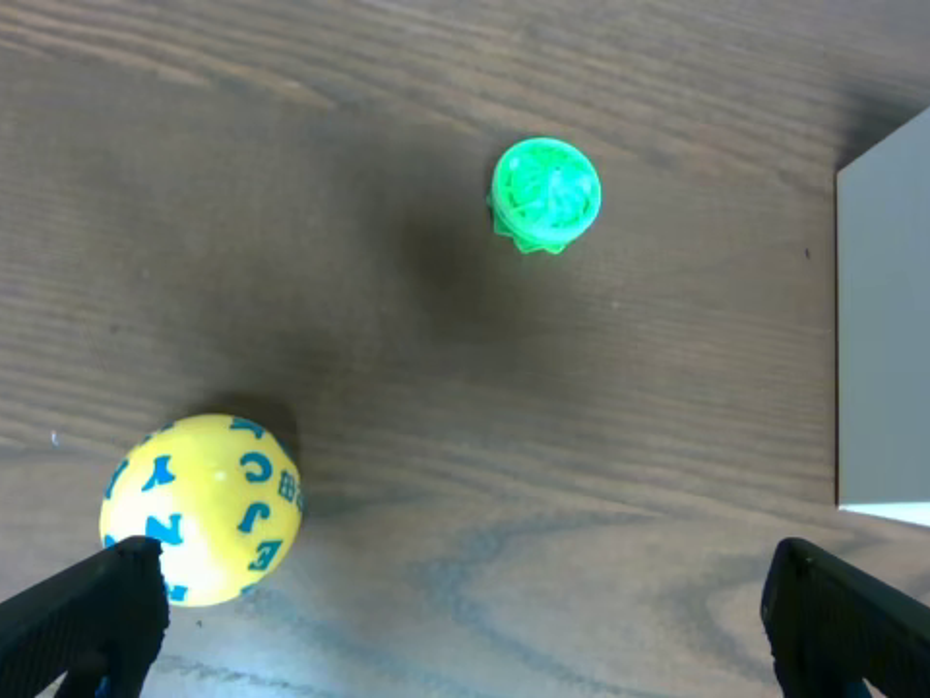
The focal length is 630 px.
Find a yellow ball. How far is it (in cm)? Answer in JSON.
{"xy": [204, 487], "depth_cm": 19.8}
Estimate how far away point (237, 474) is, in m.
0.20
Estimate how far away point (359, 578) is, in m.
0.26
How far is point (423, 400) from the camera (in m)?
0.28
